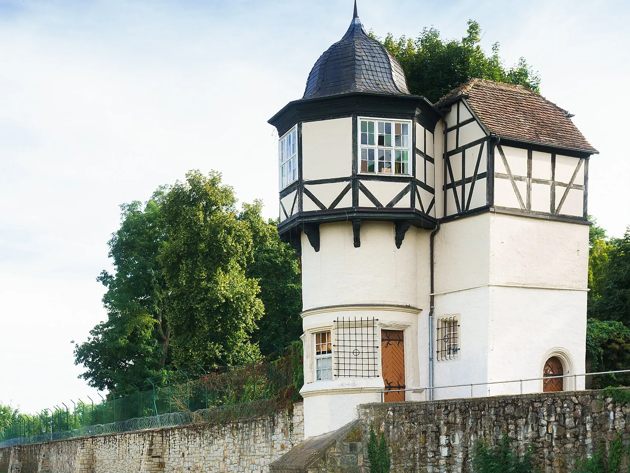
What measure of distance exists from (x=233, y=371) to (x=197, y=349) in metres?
8.20

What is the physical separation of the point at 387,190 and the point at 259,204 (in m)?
19.9

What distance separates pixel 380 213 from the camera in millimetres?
22604

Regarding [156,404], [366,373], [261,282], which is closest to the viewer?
[366,373]

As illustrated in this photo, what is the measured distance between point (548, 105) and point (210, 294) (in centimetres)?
1678

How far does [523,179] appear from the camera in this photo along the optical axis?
23.2m

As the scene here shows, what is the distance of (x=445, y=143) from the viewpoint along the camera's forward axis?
24.5m

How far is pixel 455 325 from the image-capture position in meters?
23.0

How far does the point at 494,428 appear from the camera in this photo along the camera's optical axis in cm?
1854

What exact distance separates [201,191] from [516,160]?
1850 centimetres

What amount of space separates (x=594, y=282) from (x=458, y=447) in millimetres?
27653

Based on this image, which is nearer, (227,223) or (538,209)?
(538,209)

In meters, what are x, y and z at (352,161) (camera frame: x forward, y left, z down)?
(22.77, -0.93, -1.88)

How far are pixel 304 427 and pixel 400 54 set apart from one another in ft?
41.7

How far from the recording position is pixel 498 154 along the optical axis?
22.9 metres

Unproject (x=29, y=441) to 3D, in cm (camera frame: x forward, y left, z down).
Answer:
(5510, 1765, 1264)

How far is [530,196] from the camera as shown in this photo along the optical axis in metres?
23.2

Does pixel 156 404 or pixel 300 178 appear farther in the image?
pixel 156 404

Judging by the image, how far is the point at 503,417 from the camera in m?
18.4

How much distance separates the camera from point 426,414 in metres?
20.3

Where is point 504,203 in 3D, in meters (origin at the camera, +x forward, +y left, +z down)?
(22.73, -4.71, -0.82)

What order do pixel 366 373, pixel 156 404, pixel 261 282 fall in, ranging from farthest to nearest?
1. pixel 261 282
2. pixel 156 404
3. pixel 366 373
